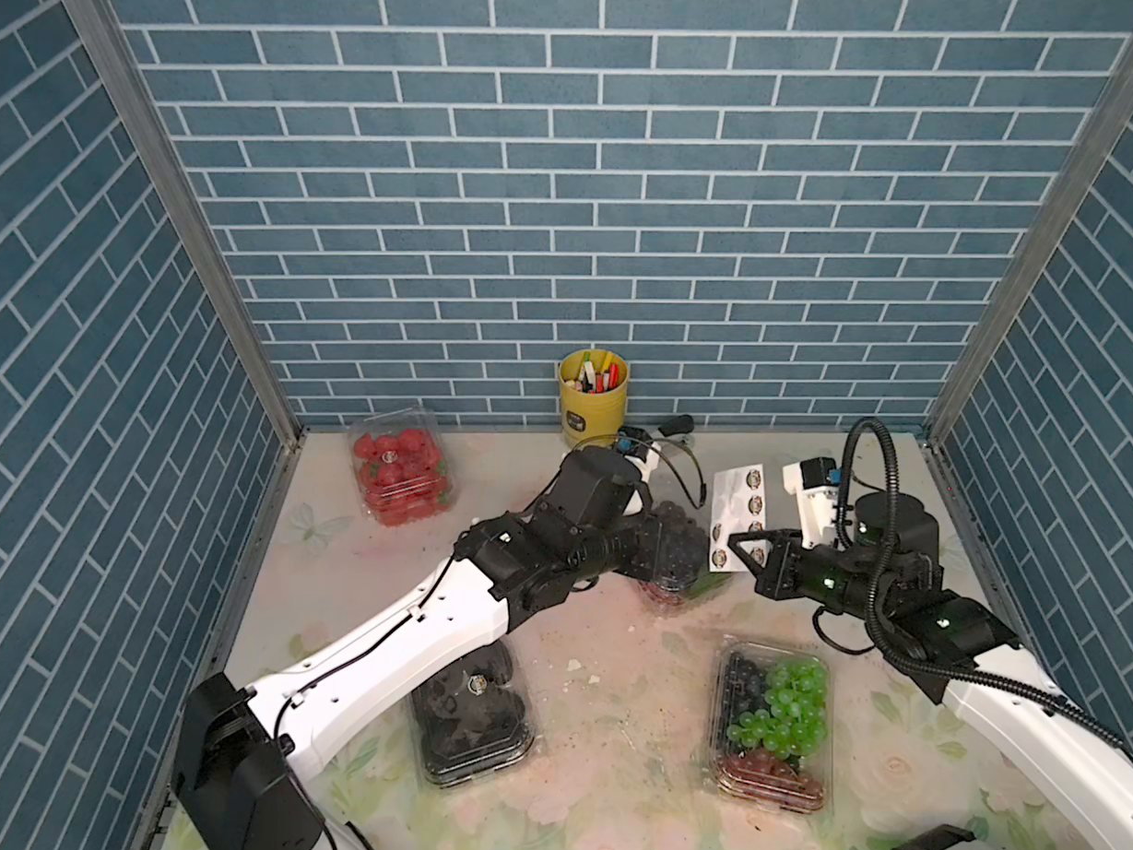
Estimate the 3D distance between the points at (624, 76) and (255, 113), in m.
0.464
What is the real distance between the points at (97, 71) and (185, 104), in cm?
9.0
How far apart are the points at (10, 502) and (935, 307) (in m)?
1.230
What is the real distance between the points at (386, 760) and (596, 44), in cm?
90.7
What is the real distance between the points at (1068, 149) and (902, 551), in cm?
70.1
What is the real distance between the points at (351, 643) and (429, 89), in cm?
70.1
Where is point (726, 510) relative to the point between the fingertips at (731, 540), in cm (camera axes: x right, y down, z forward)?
-0.4, -3.4, 0.8
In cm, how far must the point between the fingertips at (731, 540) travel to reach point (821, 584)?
13.5
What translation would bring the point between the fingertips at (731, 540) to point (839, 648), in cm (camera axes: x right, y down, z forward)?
7.8, 9.5, -12.1
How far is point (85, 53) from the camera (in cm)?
76.7
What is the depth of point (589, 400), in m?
1.113
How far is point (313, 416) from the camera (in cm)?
124.7
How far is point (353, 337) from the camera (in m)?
1.118
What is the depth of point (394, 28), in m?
0.783
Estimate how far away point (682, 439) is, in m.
1.199
